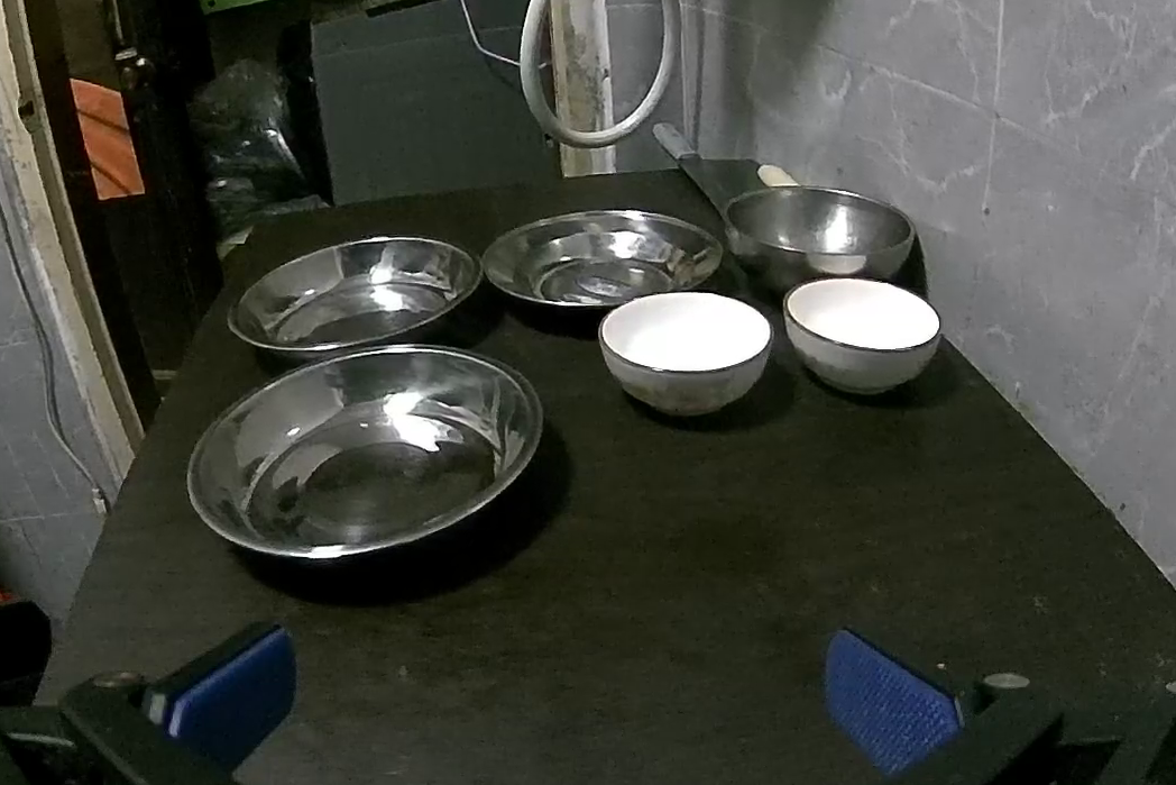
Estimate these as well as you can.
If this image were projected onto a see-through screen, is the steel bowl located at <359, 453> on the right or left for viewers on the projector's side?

left

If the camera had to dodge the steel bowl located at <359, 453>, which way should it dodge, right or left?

right

